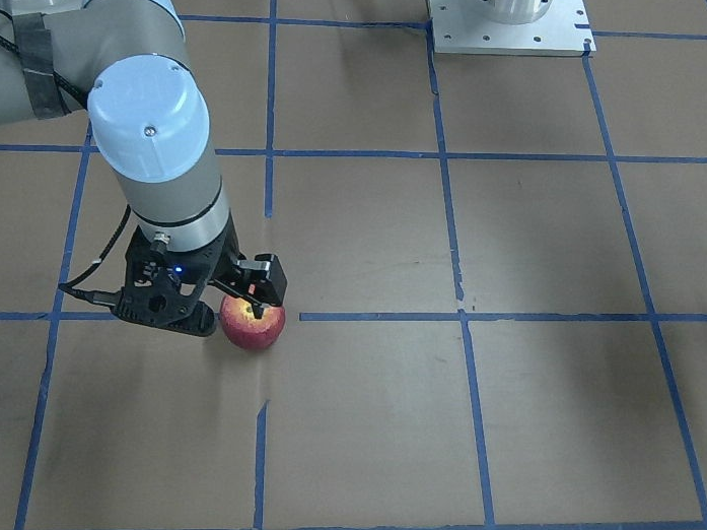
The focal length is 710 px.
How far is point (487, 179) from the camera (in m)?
0.965
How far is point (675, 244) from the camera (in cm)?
92.9
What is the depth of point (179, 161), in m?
0.483
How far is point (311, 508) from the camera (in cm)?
74.7
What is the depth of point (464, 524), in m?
0.747
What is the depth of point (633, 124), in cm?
103.2
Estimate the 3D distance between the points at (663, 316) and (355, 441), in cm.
41.4
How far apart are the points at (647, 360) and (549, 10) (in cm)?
55.6
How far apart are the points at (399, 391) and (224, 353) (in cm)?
20.7
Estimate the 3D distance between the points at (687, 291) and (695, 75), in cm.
37.9
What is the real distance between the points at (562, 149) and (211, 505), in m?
0.653
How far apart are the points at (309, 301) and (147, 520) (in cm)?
29.9
